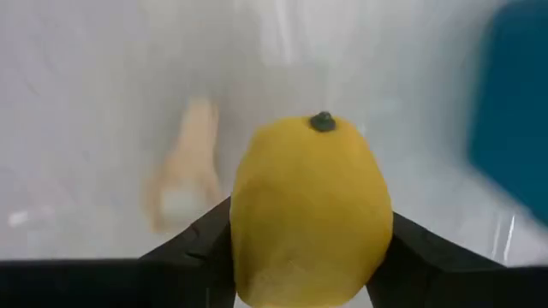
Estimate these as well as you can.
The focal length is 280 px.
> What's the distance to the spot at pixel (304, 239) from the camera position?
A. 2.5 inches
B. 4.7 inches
A
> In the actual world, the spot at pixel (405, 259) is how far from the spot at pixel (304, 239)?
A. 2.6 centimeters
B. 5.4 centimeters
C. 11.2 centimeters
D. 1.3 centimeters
A
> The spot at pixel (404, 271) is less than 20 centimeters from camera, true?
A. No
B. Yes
B
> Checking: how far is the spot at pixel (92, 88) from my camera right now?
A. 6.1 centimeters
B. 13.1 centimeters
B
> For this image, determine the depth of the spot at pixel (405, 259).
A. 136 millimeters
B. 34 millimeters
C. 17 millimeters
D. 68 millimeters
D
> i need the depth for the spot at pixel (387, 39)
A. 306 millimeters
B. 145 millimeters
B
